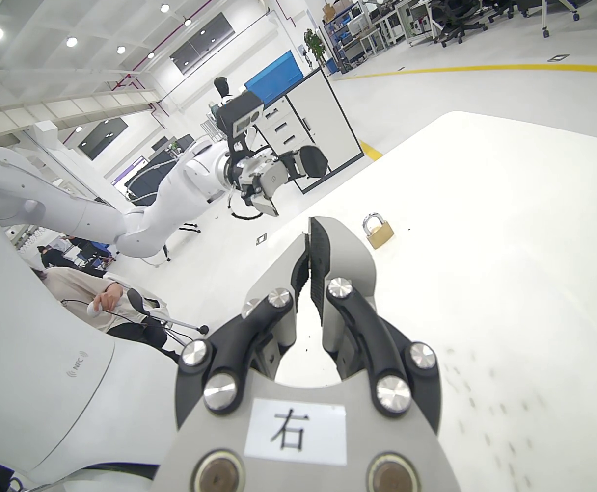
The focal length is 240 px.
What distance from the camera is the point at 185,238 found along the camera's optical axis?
408.8cm

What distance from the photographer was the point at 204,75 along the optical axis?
5.241 m

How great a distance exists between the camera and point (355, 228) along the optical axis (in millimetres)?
482

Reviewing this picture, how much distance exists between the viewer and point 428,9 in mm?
3130

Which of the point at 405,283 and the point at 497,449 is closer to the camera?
the point at 497,449

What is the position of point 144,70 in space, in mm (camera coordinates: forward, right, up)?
(4974, -3551, 4031)

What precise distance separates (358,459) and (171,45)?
7.298 m

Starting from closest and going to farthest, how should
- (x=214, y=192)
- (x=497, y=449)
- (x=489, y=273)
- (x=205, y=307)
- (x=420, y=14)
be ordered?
1. (x=497, y=449)
2. (x=489, y=273)
3. (x=214, y=192)
4. (x=205, y=307)
5. (x=420, y=14)

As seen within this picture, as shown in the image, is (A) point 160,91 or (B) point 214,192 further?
(A) point 160,91

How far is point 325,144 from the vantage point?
2.208 m

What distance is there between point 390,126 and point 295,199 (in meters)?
1.308

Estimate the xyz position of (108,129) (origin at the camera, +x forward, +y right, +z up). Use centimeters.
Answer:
(512.6, -440.4, 269.1)

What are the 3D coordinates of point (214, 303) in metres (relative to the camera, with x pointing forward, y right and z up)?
(2.090, -0.719, -0.503)

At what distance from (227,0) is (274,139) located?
209.18 inches

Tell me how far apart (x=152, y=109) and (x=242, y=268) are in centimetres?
558.6

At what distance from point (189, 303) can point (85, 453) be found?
2.248m

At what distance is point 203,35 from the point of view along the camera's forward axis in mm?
4937

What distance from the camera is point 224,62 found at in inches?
203.95

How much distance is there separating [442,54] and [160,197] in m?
4.408

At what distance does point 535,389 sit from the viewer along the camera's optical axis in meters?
0.185

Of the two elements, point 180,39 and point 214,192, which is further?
point 180,39

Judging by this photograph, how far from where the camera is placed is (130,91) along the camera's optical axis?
5.020 m

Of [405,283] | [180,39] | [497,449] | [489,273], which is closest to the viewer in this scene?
[497,449]
